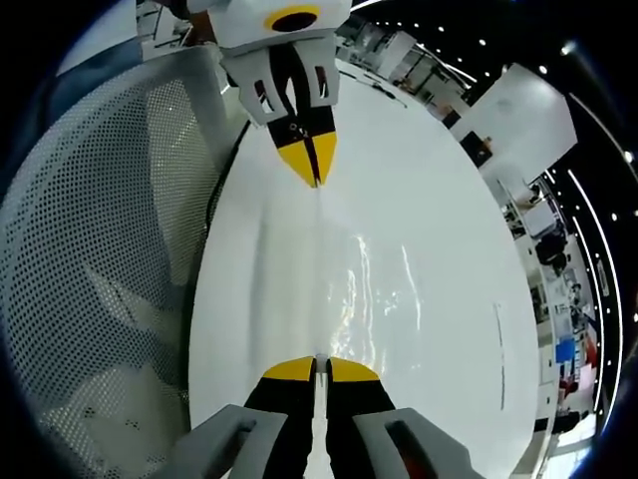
distance camera to the bench at pixel (449,200)	0.46m.
the bag at pixel (369,289) camera distance	0.24m.
the surface at (373,350) distance from lens	0.21m.
the bag at pixel (369,289) → the surface at (301,202) length	0.13m.
more distant: the surface at (381,288) or the surface at (284,338)	The surface at (381,288).
